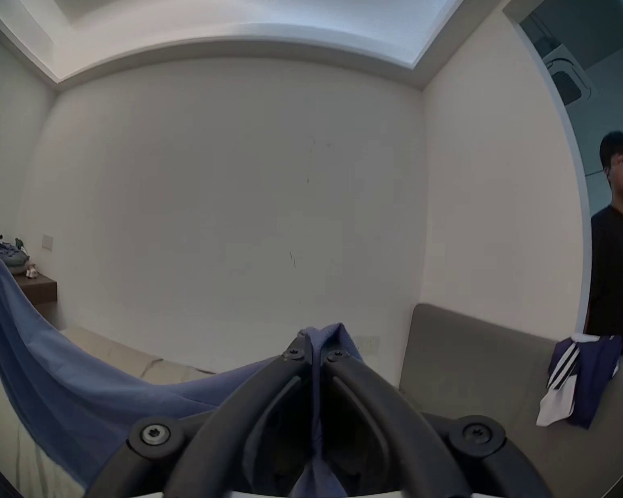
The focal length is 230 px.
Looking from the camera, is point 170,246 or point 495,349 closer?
point 495,349

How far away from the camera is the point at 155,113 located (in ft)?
3.200

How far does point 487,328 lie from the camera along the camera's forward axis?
1.831ft

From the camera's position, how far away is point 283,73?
3.484 ft

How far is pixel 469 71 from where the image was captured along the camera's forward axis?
705mm

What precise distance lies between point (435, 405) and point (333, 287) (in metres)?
0.696

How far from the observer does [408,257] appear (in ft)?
3.571

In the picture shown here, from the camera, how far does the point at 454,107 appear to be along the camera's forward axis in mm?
877

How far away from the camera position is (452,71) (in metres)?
0.834

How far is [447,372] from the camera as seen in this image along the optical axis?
68.0 centimetres

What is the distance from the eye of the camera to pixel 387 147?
110.4cm

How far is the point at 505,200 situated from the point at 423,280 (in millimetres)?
592

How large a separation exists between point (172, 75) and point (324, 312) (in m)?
1.677

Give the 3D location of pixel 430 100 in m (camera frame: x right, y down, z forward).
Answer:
(0.735, -0.916, 1.092)

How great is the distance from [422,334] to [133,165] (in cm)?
171.7

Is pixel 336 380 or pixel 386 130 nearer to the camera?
pixel 336 380

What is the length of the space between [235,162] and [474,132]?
3.682 feet

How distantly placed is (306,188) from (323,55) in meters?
0.883

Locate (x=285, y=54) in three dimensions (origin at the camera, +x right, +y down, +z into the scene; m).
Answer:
(-0.167, -1.189, 1.063)

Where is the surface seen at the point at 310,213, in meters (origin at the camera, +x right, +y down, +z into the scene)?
(-0.007, -0.162, 1.048)

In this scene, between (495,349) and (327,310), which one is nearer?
(495,349)

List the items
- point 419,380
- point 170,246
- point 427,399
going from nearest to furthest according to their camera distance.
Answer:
1. point 427,399
2. point 419,380
3. point 170,246

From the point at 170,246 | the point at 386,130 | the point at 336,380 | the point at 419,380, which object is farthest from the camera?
the point at 386,130
